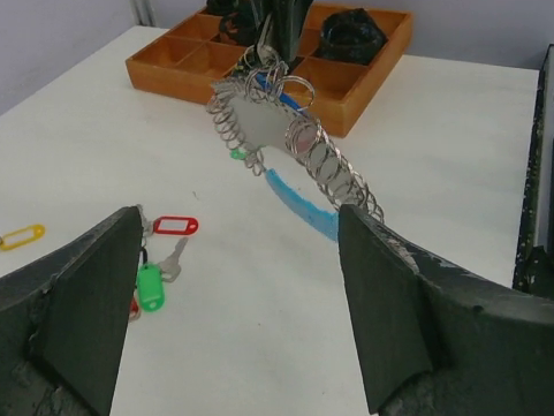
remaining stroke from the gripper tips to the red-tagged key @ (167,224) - 16 centimetres
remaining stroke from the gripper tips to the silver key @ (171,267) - 11 centimetres
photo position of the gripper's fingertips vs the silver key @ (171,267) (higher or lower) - higher
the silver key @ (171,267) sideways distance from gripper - left 7 centimetres
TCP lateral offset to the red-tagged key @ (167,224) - left 8 centimetres
